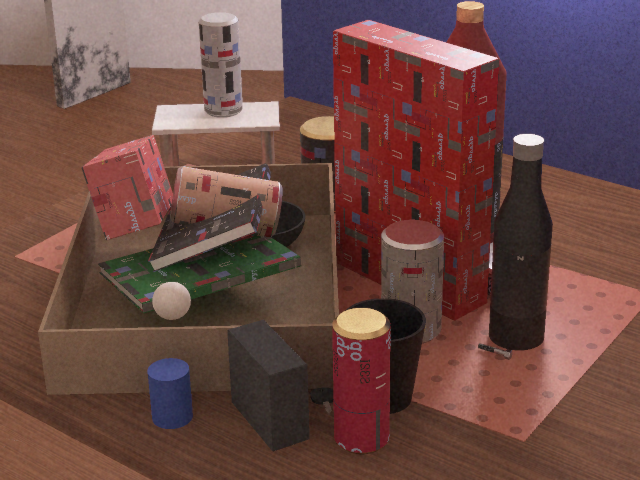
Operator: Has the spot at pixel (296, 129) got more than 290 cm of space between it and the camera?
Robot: No
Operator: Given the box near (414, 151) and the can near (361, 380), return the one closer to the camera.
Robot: The can
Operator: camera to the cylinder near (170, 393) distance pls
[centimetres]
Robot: 120 cm
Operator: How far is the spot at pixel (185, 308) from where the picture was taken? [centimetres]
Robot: 130 cm
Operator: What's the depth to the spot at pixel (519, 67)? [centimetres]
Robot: 173 cm
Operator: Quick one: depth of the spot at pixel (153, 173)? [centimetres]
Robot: 144 cm
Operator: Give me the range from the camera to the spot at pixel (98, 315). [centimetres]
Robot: 141 cm
